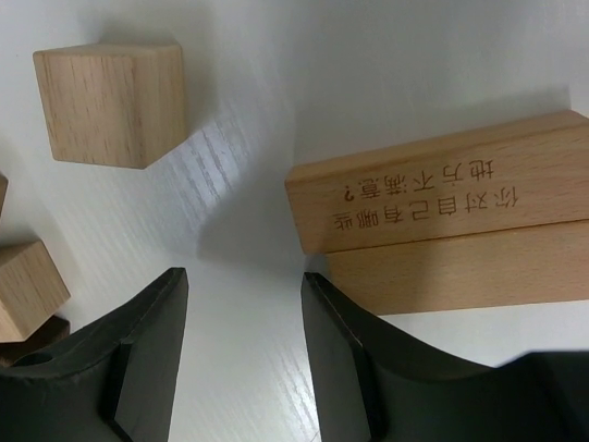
Working up from the photo's lower edge, would the tan cube @ 4,294 be met sooner than the light tan wood block @ 113,98?
1. yes
2. no
=> 1
Would the NumPy slice img[:, :img.shape[1] // 2] include the light tan wood block @ 113,98?
1. no
2. yes
=> 2
Rotating the picture 90 degrees counterclockwise, which would sit farther right, the light tan wood block @ 113,98 or the tan cube @ 4,294?
1. the tan cube
2. the light tan wood block
=> 1
If the robot pushed the tan cube @ 4,294 sideways toward the light tan wood block @ 113,98, would it push to the left or right, as seen by the camera?
1. left
2. right
=> 2
